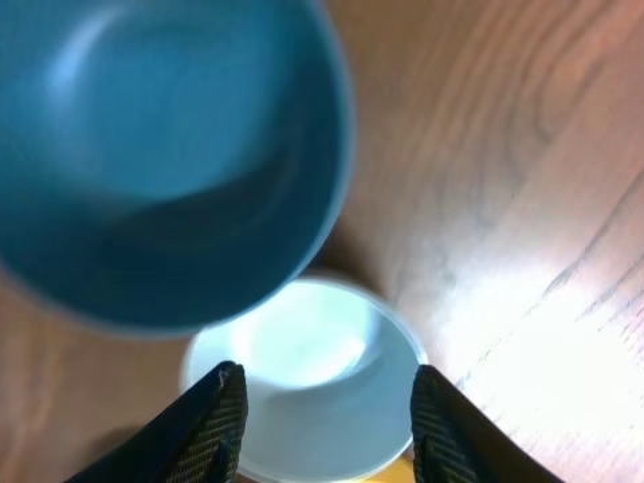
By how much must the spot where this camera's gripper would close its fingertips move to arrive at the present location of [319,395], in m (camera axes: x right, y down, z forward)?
(-0.001, 0.058, 0.168)

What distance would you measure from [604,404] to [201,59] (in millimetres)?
300

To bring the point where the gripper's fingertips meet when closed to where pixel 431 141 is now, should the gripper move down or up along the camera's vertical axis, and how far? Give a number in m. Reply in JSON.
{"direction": "up", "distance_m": 0.084}

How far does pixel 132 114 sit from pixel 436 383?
20.2 centimetres

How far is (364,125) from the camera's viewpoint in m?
0.217

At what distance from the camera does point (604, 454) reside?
0.273m

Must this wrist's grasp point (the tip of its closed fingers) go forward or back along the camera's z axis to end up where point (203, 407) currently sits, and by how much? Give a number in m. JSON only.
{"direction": "back", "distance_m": 0.018}

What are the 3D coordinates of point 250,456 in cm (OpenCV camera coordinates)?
(-3.8, 11.5, 23.2)

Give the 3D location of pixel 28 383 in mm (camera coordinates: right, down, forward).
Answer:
(-187, 90, 276)

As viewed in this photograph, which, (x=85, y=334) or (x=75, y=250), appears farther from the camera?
(x=85, y=334)

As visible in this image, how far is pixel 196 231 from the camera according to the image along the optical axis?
23.4cm

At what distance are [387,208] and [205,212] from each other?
9.6 centimetres

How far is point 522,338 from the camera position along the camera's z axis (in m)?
0.249

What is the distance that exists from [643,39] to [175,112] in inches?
8.85

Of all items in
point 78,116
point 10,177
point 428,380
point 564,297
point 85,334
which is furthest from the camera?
point 85,334

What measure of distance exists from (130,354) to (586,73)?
291 mm

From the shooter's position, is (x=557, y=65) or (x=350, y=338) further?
(x=350, y=338)

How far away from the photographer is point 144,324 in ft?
0.614

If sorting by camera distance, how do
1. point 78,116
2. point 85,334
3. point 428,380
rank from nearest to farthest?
1. point 428,380
2. point 78,116
3. point 85,334

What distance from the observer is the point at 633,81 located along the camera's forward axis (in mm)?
204

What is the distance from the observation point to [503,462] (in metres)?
0.058

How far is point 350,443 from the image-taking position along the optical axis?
0.784 feet

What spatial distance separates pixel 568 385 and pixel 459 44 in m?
0.204

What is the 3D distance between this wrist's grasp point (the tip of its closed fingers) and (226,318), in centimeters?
9.3

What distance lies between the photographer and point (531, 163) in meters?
0.218

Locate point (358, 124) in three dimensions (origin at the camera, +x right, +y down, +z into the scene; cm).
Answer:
(1.8, -5.8, 21.6)
